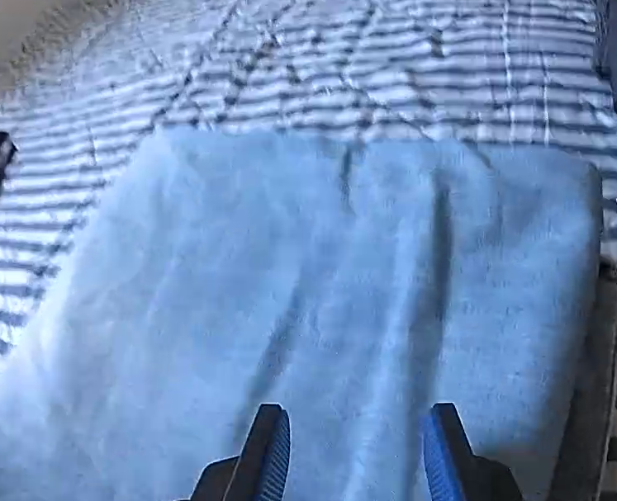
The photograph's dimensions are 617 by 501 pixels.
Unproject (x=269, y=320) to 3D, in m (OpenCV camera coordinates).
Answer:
(-0.015, 0.027, 0.196)

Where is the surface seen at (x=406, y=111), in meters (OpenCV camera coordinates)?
(0.063, -0.093, 0.323)

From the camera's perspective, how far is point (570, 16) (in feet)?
1.149

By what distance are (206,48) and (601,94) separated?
1.246 ft

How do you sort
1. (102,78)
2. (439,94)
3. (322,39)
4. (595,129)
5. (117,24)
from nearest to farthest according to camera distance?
(595,129) → (439,94) → (322,39) → (102,78) → (117,24)

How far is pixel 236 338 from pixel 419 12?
35.0cm

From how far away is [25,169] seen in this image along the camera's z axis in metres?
0.471

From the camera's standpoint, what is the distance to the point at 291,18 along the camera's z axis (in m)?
0.479

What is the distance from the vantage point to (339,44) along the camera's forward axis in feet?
1.349

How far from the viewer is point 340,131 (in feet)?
1.080

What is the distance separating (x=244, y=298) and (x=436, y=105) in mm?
194

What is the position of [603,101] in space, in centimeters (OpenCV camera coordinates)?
(18.5, -9.9, 27.5)

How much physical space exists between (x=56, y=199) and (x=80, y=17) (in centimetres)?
63.5

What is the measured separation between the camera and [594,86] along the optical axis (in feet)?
0.942

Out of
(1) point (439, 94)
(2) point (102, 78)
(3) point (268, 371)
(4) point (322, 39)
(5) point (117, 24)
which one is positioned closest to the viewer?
(3) point (268, 371)

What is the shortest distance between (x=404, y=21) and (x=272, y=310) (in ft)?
1.052

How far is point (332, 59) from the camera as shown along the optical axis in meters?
0.398

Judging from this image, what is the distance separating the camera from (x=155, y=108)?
0.443 metres

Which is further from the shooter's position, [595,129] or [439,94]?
[439,94]

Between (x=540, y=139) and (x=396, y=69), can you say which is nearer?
(x=540, y=139)

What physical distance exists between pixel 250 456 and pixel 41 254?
0.328 m

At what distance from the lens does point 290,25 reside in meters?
0.468

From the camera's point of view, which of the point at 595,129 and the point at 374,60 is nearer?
the point at 595,129
